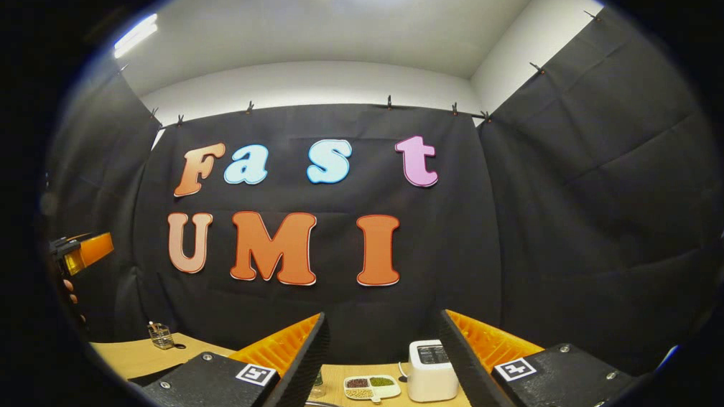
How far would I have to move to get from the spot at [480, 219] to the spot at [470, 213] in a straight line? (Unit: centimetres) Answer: I get 5.9 centimetres.
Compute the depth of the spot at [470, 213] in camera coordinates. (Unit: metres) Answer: Approximately 0.925 metres.
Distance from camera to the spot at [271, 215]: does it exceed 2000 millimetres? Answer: nope
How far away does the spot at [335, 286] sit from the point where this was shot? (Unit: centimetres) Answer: The depth is 78.4 centimetres.
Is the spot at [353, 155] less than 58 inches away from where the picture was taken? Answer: yep
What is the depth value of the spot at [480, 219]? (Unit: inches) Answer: I'd estimate 35.9 inches.
